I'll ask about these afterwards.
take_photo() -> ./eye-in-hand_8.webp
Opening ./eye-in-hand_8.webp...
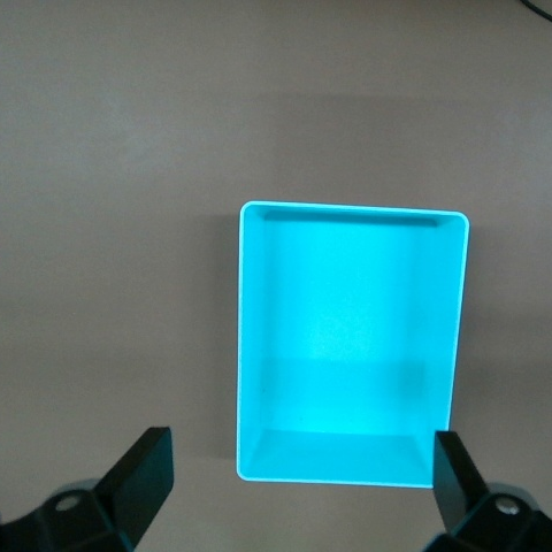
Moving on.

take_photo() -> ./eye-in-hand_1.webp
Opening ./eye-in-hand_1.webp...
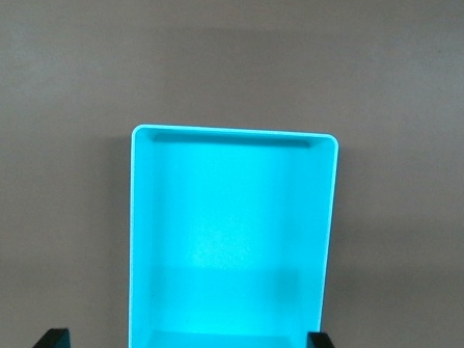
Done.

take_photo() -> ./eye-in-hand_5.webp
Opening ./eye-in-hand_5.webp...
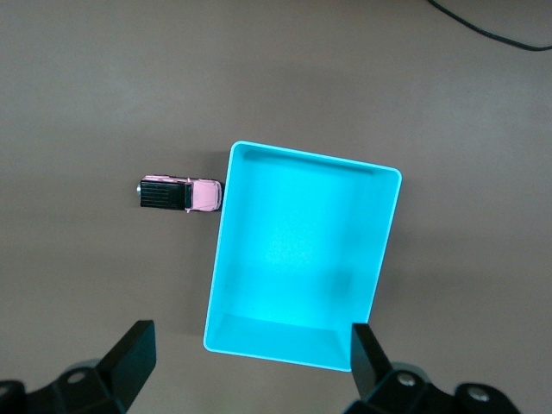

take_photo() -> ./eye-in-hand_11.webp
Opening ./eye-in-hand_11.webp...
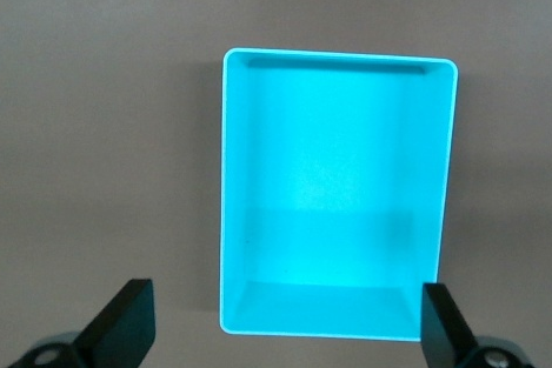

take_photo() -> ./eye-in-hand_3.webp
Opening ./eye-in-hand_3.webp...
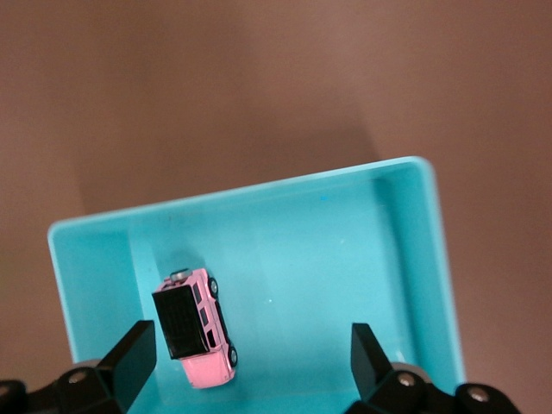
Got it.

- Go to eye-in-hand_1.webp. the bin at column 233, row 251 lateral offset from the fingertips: right by 0.034 m
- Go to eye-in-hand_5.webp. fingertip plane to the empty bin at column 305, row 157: 0.337 m
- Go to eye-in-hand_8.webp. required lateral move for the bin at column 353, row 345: right
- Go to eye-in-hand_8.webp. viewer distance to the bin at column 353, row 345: 0.550 m
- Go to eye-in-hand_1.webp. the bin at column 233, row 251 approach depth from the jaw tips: 0.379 m
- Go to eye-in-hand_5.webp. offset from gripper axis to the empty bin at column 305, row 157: right by 0.054 m and up by 0.096 m
